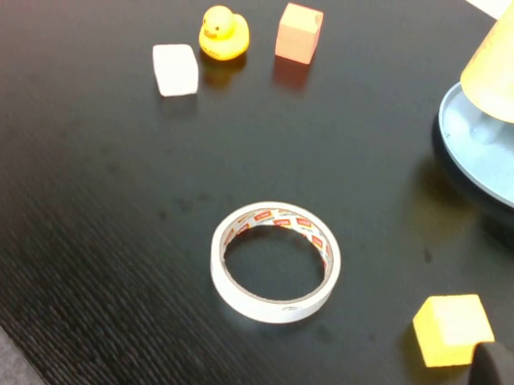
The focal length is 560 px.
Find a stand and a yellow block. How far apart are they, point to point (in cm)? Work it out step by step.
Stand: at (489, 161), depth ≈ 47.6 cm
Yellow block: at (451, 328), depth ≈ 34.3 cm
Gap across the image ≈ 13.8 cm
Depth gap = 47.6 - 34.3 = 13.3 cm
Distance = sqrt(gap across the image^2 + depth gap^2) = sqrt(13.8^2 + 13.3^2) = 19.2 cm
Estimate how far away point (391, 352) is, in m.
0.36
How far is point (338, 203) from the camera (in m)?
0.43
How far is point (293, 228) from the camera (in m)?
0.40
